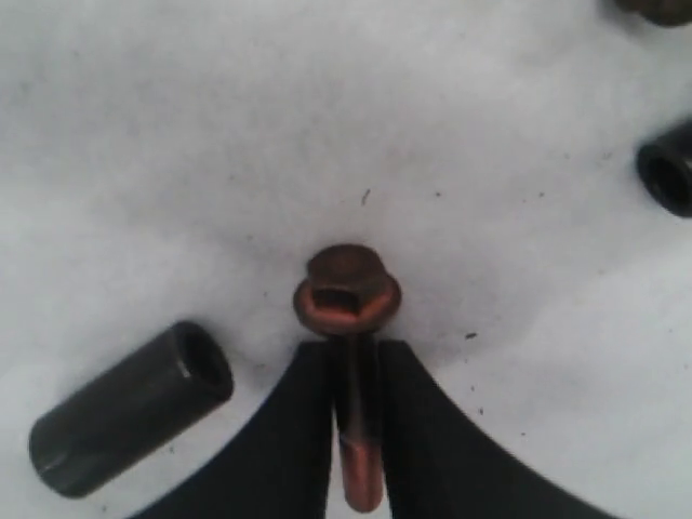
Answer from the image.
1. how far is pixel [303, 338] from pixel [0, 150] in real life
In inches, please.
2.7 inches
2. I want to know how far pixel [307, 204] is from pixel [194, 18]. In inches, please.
1.5 inches
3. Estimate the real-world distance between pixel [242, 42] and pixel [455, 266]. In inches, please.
2.6 inches
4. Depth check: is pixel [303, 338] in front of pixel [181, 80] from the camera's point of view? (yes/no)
No
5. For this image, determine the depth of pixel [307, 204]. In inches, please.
4.2 inches
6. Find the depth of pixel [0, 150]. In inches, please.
3.6 inches
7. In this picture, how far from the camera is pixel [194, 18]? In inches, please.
3.5 inches
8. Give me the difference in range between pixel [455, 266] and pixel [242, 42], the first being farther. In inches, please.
1.2 inches
